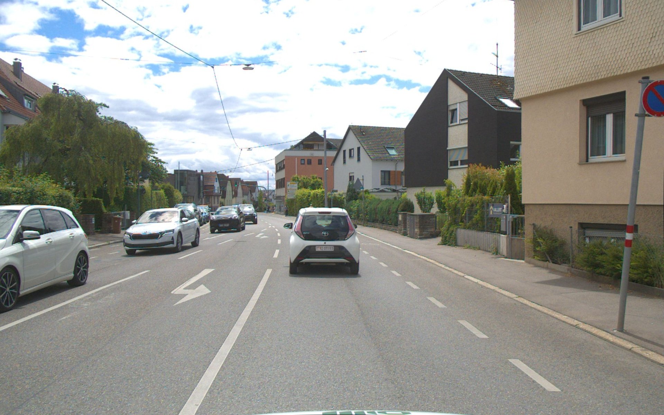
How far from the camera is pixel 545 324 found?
24.5 ft

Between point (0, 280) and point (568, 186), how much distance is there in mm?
11386

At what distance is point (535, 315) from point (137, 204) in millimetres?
35192

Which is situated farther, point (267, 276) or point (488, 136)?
point (488, 136)

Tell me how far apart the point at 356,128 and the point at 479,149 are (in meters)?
35.4

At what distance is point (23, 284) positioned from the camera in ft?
28.3

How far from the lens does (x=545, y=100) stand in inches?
534

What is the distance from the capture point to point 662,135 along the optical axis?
10.8m

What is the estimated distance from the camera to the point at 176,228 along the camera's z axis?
18914 mm

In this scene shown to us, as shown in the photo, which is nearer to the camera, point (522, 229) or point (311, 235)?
point (311, 235)

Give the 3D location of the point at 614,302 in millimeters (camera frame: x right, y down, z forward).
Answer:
(4264, 1443, 8602)

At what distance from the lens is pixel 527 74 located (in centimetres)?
1390

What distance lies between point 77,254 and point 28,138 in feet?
63.3

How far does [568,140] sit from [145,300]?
384 inches

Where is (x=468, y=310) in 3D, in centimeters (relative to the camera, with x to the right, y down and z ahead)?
(197, 153, 840)

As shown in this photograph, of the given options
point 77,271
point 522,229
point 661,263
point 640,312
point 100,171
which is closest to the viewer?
point 640,312

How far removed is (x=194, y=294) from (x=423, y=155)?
33125 mm

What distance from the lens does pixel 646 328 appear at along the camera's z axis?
22.6 ft

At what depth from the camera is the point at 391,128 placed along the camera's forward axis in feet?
236

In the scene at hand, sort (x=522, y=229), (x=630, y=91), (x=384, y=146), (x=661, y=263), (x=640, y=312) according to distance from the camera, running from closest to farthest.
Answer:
1. (x=640, y=312)
2. (x=661, y=263)
3. (x=630, y=91)
4. (x=522, y=229)
5. (x=384, y=146)

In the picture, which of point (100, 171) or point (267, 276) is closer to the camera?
point (267, 276)

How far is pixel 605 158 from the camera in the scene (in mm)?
12273

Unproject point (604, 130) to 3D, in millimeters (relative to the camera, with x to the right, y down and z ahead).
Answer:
(5923, -1550, 12378)
